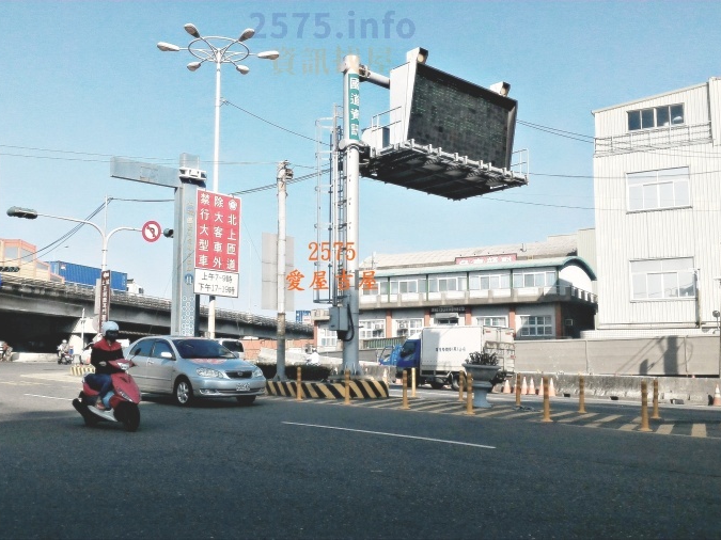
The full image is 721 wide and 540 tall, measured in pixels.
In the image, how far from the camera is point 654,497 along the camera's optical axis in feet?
21.3

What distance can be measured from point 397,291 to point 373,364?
33871mm

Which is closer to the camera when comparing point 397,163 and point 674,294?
point 397,163

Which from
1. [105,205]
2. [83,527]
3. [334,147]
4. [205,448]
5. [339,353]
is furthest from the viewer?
[339,353]

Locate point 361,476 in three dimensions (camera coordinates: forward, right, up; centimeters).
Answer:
(722, 1, -208)

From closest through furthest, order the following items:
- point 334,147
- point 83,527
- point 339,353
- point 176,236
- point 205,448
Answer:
point 83,527 < point 205,448 < point 334,147 < point 176,236 < point 339,353

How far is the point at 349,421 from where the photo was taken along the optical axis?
12838mm

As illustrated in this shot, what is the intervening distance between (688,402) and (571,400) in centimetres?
445

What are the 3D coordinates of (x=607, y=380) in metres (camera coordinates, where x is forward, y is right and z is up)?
(28.33, 9.58, -4.30)

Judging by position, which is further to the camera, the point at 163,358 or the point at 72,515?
the point at 163,358

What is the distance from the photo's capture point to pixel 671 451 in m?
9.63

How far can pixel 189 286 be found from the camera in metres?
27.1

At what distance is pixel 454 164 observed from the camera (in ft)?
78.3

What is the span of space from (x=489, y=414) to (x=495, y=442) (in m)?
5.34

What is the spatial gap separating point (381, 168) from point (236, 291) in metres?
7.77

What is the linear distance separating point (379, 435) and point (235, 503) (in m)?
4.82

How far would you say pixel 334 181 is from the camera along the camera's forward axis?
73.1 ft

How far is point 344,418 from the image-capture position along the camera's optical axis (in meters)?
13.2

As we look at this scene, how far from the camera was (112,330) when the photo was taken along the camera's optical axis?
422 inches

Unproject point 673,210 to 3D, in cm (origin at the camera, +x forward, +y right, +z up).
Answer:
(3802, 1626, 309)

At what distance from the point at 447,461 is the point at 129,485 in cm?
354

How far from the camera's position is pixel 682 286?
37.5 meters

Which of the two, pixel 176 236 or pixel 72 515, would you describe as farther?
pixel 176 236
